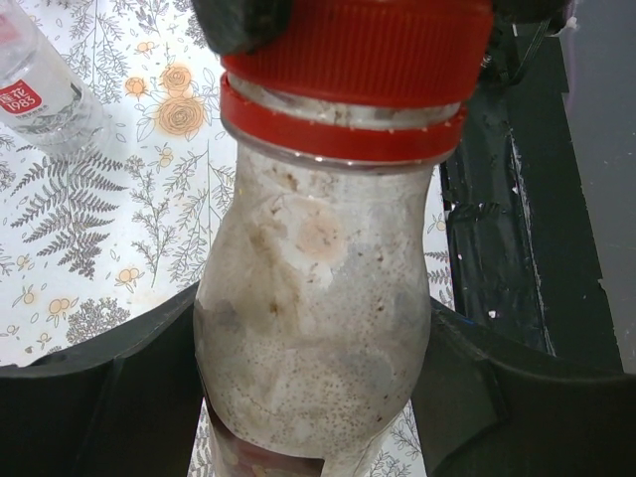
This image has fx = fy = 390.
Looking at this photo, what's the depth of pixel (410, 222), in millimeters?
72 millimeters
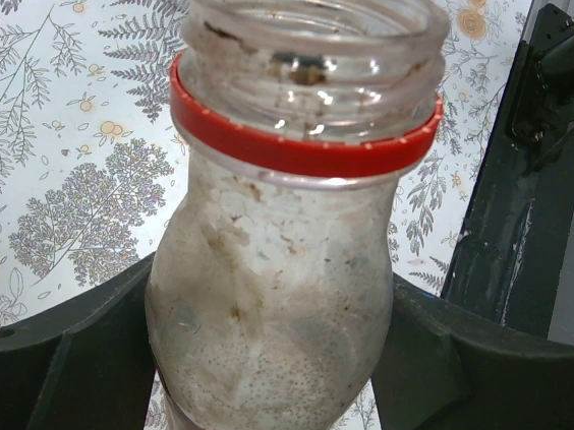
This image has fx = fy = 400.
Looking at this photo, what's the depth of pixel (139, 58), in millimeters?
328 millimeters
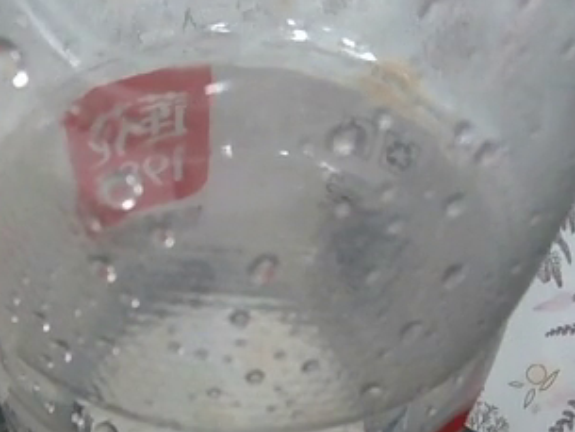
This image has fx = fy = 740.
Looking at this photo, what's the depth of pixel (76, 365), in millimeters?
50 millimeters
